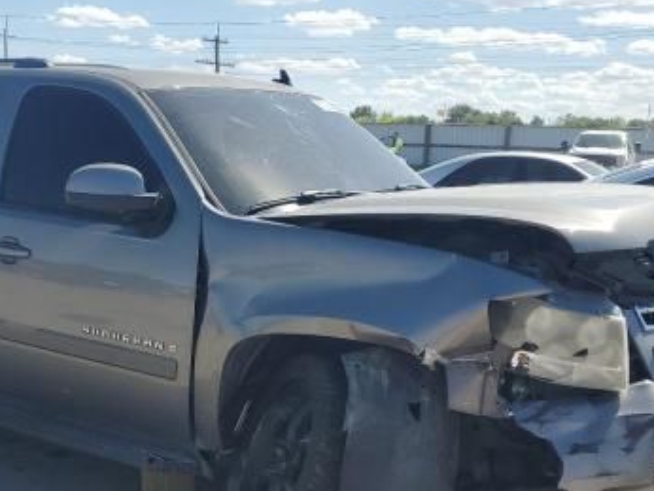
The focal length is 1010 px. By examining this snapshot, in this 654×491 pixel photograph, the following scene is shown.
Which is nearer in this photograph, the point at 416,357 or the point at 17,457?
the point at 416,357

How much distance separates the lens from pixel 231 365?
3.90 metres

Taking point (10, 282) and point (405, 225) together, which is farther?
point (10, 282)

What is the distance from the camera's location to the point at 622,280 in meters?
3.96

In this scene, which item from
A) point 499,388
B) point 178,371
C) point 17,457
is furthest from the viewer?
point 17,457

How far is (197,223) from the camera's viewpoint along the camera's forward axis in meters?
4.01

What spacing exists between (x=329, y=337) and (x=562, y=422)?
2.91 ft

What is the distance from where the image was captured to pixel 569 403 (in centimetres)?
336

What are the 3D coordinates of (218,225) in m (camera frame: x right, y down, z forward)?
(-0.43, -0.08, 3.96)

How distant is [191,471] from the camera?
160 inches

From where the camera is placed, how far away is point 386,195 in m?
4.33

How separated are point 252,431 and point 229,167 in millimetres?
1108

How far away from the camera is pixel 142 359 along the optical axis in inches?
162

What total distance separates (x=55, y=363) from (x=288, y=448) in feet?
4.06

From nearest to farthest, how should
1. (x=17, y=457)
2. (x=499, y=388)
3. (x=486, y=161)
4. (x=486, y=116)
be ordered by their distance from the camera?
(x=499, y=388) < (x=17, y=457) < (x=486, y=161) < (x=486, y=116)

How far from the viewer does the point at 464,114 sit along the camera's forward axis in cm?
8167

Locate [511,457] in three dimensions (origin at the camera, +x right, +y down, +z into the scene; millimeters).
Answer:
(669, 777, 3738)

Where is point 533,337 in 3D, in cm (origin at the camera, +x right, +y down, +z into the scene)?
(67, 30, 338)

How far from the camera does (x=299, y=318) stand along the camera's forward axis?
12.1 ft

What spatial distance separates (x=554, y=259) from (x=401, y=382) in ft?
2.24

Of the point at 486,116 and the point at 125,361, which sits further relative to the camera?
the point at 486,116

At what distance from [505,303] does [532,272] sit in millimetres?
185

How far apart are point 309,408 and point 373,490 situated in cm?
42
